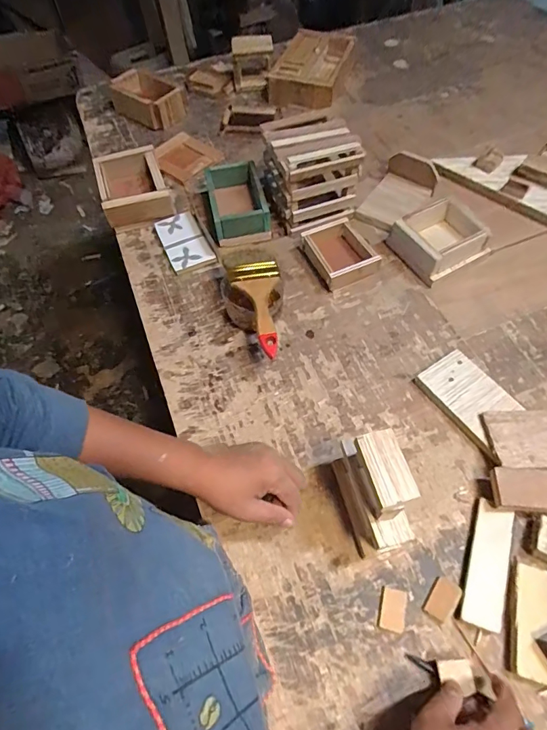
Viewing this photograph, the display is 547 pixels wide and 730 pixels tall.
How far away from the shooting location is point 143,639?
0.795ft

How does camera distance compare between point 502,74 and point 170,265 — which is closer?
point 170,265

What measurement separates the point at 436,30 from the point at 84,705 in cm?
132.6

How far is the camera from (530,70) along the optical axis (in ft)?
2.970

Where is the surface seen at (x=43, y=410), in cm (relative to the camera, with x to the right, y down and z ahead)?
(-20.3, 4.0, 38.2)

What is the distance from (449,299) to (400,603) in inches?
16.49

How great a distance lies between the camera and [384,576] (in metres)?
0.467

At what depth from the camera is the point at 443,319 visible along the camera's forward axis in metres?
0.629

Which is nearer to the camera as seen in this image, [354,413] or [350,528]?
[350,528]

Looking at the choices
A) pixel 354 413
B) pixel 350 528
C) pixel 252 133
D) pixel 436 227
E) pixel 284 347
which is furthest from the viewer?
pixel 252 133

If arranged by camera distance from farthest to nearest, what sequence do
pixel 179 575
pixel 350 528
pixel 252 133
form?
pixel 252 133, pixel 350 528, pixel 179 575

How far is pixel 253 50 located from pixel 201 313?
0.627m

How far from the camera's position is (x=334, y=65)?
93.1 cm

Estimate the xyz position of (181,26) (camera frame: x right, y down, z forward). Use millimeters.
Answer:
(-354, -1308, 1672)

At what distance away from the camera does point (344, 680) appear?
0.422 m

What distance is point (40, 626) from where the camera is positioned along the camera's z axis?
0.189 m

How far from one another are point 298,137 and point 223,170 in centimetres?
15.6

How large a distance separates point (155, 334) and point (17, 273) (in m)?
1.480

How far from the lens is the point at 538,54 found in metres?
0.927

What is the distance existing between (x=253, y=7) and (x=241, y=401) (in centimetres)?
197.7

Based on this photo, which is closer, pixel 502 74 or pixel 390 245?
pixel 390 245

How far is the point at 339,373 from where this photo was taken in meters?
0.598

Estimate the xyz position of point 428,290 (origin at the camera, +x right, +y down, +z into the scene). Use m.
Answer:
(0.235, -0.114, 0.657)
